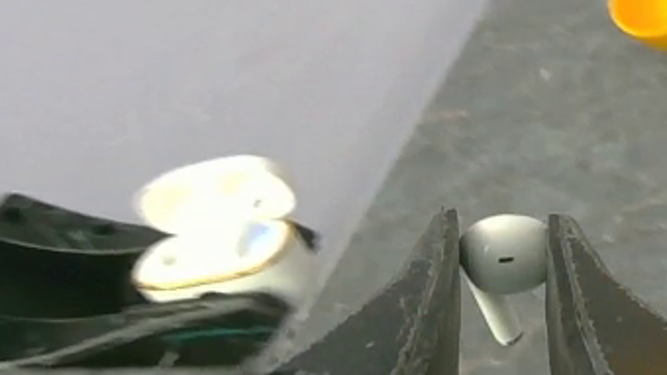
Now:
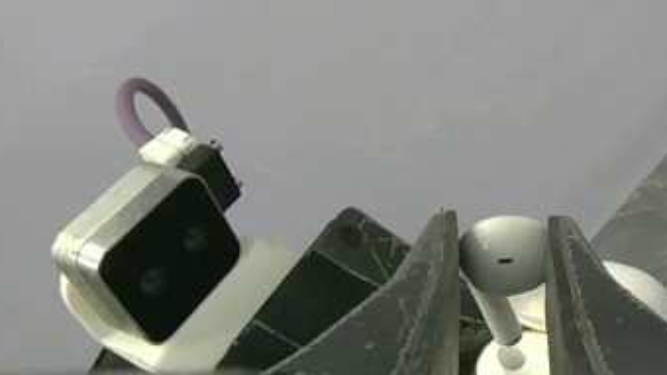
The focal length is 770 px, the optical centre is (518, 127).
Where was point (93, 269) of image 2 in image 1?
moved
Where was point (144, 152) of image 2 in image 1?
out of view
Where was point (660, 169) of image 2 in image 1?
[433, 104]
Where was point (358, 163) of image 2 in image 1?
[123, 163]
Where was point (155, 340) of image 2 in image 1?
out of view
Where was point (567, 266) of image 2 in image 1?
on the gripper
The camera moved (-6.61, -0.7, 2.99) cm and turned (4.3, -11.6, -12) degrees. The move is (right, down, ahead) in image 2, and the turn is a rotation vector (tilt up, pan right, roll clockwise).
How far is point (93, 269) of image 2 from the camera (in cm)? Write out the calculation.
In image 1: it moved, so can't triangulate
Depth by eye ≈ 21.2 cm
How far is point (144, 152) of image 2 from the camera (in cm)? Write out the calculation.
In image 1: out of view, so can't triangulate
Depth by eye ≈ 25.5 cm
